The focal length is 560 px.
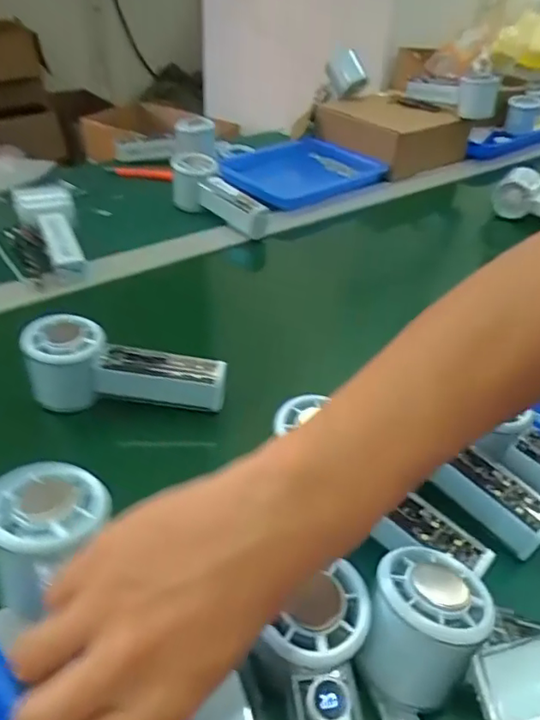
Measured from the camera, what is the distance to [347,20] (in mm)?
1162

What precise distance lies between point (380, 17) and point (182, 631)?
1.214m

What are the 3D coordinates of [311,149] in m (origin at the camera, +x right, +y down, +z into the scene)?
(0.064, -0.322, 0.856)

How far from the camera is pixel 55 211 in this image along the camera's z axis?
1.991 ft

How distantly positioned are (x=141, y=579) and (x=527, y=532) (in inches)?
10.18

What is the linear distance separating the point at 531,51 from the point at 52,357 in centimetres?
106.6

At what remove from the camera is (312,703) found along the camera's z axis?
0.820 feet

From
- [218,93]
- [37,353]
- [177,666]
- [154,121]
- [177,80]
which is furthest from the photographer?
[177,80]

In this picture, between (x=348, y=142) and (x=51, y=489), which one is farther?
(x=348, y=142)

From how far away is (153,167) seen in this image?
30.24 inches

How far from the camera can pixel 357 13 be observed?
1.112 meters

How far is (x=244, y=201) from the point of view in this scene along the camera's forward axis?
663 mm

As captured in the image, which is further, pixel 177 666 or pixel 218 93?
pixel 218 93

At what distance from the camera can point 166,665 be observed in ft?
0.610

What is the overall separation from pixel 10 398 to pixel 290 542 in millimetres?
513

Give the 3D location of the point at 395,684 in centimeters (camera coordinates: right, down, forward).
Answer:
(6.2, 16.0, 27.7)

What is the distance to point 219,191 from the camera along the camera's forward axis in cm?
68.0

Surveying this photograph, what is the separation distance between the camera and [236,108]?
185.2cm

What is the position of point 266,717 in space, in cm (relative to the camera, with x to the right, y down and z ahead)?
(-0.2, 16.9, 26.4)

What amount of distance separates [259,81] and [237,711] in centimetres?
168.4

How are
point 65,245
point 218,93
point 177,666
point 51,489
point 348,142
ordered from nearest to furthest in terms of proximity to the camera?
point 177,666, point 51,489, point 65,245, point 348,142, point 218,93

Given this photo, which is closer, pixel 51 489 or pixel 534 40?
pixel 51 489

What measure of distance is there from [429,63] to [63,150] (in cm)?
150.7
